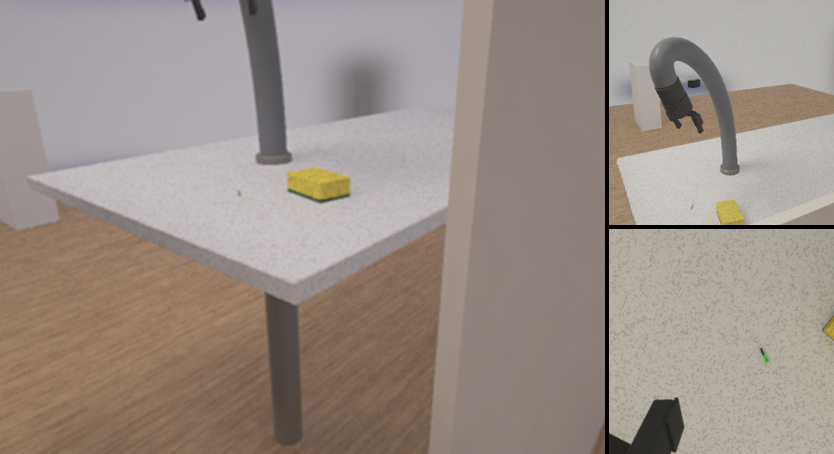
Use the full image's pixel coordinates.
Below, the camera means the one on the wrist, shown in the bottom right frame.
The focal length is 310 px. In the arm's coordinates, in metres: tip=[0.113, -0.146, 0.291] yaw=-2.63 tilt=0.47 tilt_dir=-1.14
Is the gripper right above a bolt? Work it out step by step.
Bolt: at (764, 356)
Where the gripper would land: (766, 353)
Gap right in the picture ≈ -0.003 m
Gap up in the picture ≈ -0.003 m
Picture right, in the arm's axes = (cos(yaw), sin(yaw)) = (cos(-2.63), sin(-2.63)) = (-0.872, -0.490)
Picture up, in the arm's axes = (-sin(yaw), cos(yaw)) = (0.490, -0.872)
Move = gap right × picture right + gap up × picture up = -0.003 × (-0.872, -0.490) + (-0.003) × (0.490, -0.872) = (0.001, 0.004) m
Goal = tip + move = (0.113, -0.146) + (0.001, 0.004) = (0.114, -0.142) m
Distance to move = √(0.001² + 0.004²) = 0.004 m
Lined up (within 0.02 m)? 0.004 < 0.02, so yes
